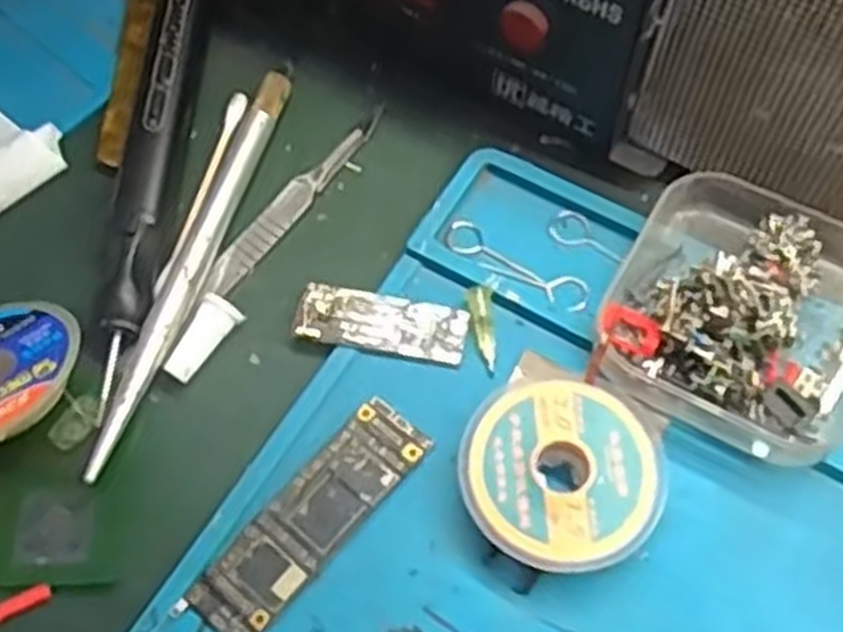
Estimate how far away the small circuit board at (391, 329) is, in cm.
25.3
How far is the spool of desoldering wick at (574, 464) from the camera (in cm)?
22.7
